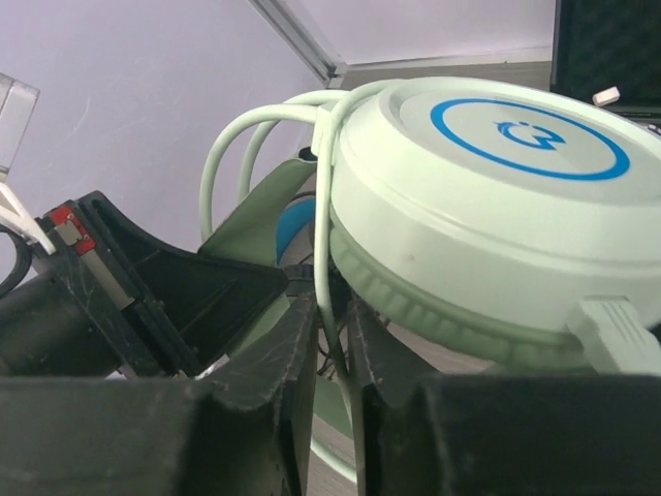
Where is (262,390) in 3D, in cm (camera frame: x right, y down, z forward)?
(-1.1, 2.3, 7.4)

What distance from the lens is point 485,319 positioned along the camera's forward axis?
0.10 meters

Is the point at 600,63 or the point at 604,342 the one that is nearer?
the point at 604,342

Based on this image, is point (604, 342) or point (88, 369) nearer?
point (604, 342)

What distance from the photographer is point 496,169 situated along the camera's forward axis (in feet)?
0.34

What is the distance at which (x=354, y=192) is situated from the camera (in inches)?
4.53

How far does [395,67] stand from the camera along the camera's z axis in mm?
713

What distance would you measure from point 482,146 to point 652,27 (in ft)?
1.37

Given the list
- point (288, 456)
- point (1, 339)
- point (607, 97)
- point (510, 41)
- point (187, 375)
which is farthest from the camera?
point (510, 41)

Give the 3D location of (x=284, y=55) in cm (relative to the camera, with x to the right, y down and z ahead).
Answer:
(-7.9, -33.2, 77.3)

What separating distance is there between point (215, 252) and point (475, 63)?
535mm

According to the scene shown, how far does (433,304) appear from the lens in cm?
10.7

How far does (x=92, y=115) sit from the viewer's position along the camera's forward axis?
0.57m

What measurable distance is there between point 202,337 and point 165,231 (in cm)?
49.6

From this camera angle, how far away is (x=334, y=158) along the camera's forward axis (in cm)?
12.6

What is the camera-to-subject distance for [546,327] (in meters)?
0.10

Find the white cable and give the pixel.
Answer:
(322, 239)

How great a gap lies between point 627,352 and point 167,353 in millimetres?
183
